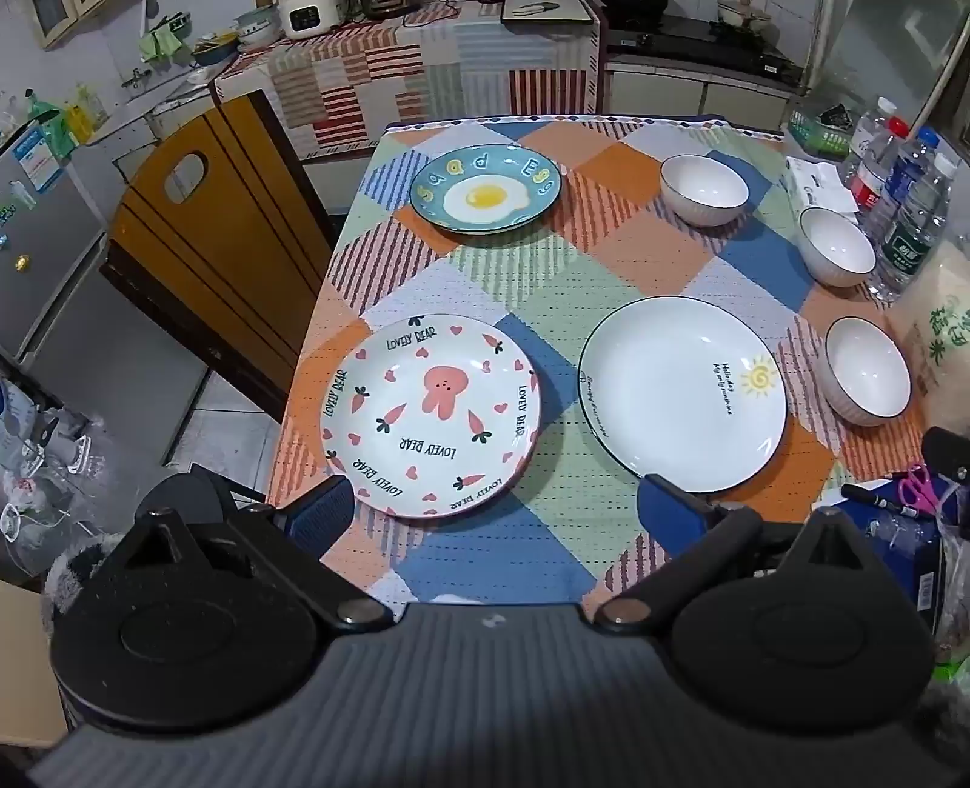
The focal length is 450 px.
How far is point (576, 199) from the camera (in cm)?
57.6
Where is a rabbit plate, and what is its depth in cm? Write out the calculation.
Location: (431, 416)
Edge pixels: (317, 416), (541, 416)
Apparent size = 541 − 317 = 224 px
Actual size ≈ 20.4 cm
Depth = focal length × actual size ÷ apparent size = 450 × 20.4 ÷ 224 = 41.0 cm
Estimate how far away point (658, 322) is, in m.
0.435
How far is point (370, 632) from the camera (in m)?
0.058
